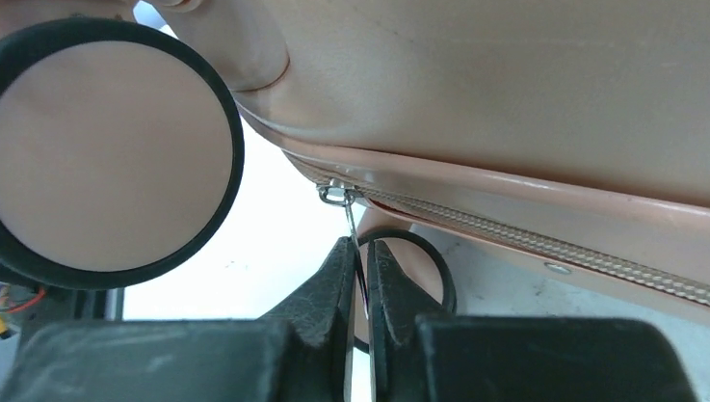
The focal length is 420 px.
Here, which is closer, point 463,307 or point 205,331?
point 205,331

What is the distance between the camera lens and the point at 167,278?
0.331 m

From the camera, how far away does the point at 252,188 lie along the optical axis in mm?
322

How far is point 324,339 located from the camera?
0.218 ft

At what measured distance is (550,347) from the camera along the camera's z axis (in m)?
0.032

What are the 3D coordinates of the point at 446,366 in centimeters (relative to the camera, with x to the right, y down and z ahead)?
(0.7, 1.3, 3.3)

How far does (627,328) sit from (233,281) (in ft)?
0.931

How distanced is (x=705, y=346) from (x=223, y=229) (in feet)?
0.945

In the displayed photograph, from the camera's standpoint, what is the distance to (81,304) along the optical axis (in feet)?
1.189

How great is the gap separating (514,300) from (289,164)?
18.6cm

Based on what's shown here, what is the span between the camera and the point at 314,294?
95 millimetres

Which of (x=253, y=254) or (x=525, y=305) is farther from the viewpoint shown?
(x=253, y=254)

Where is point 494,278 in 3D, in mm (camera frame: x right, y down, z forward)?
(70, 39, 207)

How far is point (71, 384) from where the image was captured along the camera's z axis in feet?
0.103

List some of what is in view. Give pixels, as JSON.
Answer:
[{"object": "luggage", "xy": [544, 82]}]

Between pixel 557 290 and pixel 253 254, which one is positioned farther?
pixel 253 254

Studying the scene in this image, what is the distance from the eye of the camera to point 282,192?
30.5 cm

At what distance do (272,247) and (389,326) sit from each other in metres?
0.221
